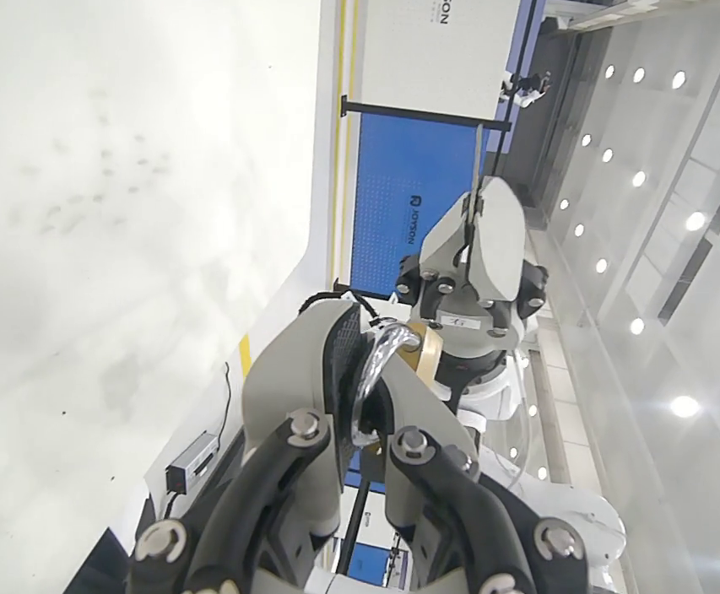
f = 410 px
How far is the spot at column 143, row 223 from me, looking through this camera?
approximately 0.28 meters
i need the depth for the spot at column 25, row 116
approximately 0.19 meters
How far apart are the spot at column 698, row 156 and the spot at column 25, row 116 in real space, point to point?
approximately 10.17 meters
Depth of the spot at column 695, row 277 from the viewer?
approximately 7.37 meters
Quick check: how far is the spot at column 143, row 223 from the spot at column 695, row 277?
approximately 9.64 meters
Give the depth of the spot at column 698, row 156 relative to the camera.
approximately 7.50 meters
